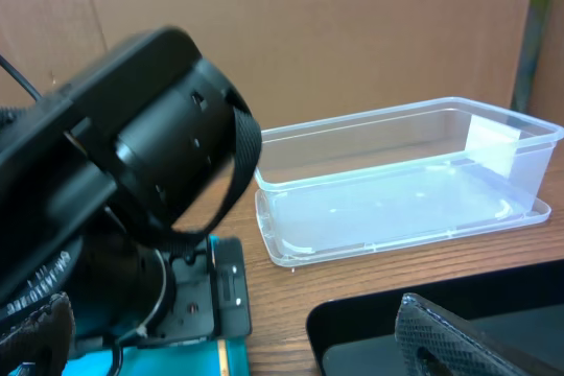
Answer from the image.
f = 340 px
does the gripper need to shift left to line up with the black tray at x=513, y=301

No

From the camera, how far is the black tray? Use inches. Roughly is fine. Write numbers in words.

Eleven inches

